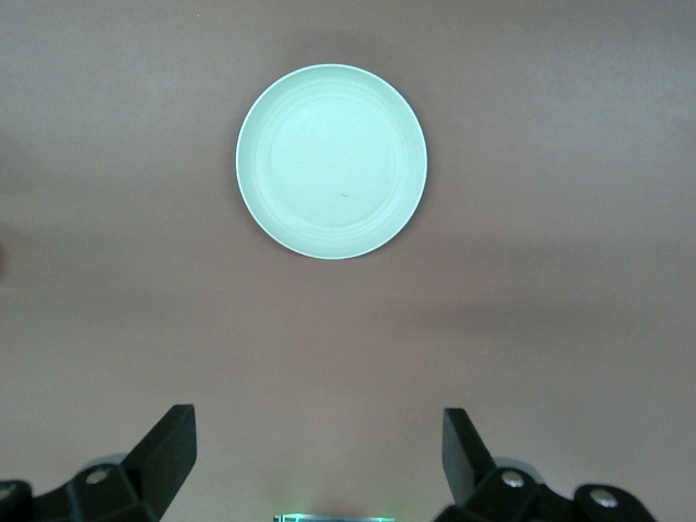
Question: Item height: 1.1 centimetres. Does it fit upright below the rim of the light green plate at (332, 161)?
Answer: yes

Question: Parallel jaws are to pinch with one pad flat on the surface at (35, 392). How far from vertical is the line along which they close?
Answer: approx. 0 deg

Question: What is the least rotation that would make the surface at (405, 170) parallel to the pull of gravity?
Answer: approx. 71 deg

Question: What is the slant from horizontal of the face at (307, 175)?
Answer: approx. 1 deg

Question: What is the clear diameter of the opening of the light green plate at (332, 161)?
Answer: approx. 21.5 centimetres

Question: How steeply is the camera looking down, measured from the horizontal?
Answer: approx. 75 deg

